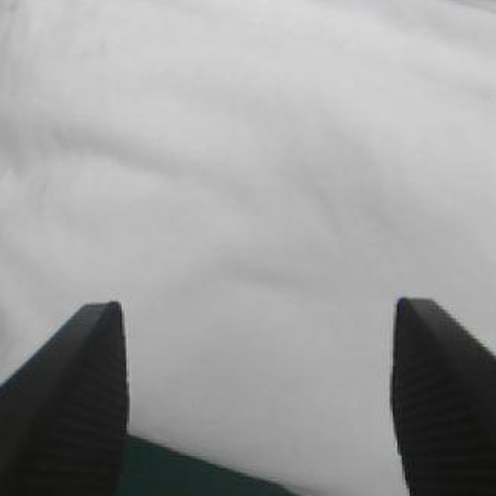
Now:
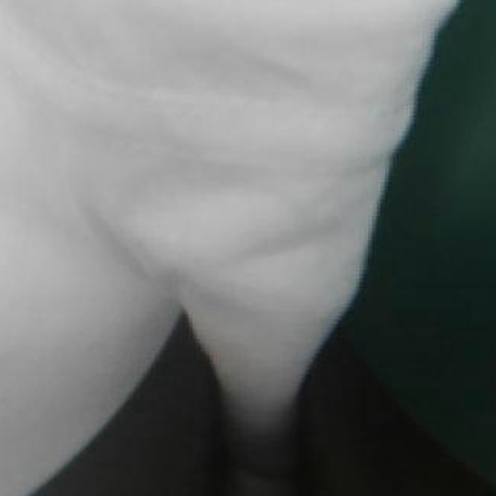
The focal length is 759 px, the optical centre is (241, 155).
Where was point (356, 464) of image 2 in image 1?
on the gripper
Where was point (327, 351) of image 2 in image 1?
on the gripper
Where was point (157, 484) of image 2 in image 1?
on the gripper
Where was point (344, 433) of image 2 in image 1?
on the gripper
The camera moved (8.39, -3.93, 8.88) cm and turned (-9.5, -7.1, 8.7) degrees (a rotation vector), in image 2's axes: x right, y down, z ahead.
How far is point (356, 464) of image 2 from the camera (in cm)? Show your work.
Same point in image 1: it moves with the camera, so can't triangulate
Estimated depth ≈ 7.4 cm
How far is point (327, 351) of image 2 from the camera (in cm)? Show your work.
Same point in image 1: it moves with the camera, so can't triangulate
Estimated depth ≈ 9.9 cm
